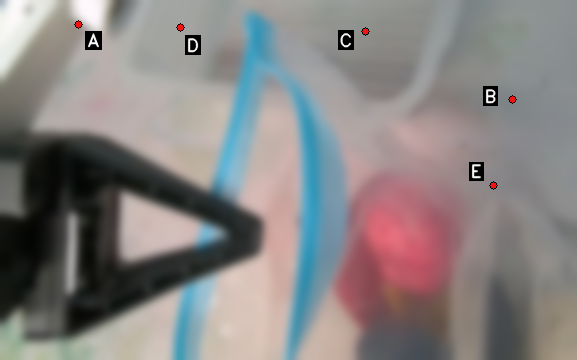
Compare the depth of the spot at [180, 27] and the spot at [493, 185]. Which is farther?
the spot at [180, 27]
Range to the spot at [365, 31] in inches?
18.2 in
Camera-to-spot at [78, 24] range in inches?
6.0 in
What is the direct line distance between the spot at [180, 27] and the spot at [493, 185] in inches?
15.1 in
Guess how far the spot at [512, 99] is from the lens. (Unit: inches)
15.0 in
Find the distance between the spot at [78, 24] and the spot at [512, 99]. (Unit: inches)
14.3 in
